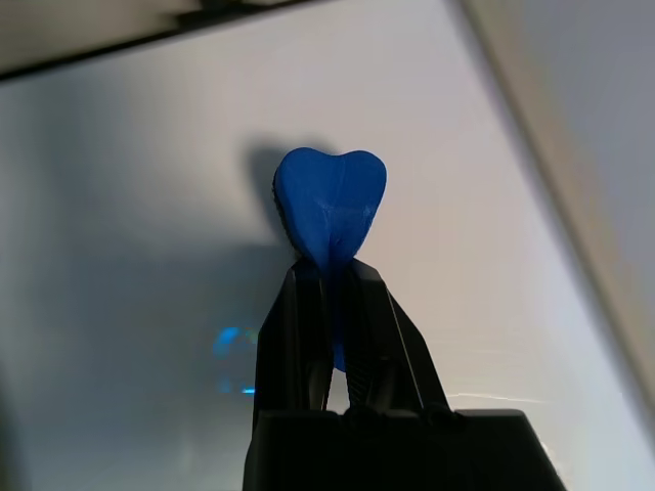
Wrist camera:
Okay, pixel (362,178) versus pixel (287,365): which one's closer to the camera? Tell me briefly.
=> Going with pixel (287,365).
Estimate the camera's range to the eraser located at (330,205). Tell me briefly.
=> Its depth is about 12.9 cm.
which is nearer, pixel (297,375) or pixel (56,426)
Tell me briefly.
=> Going with pixel (297,375).
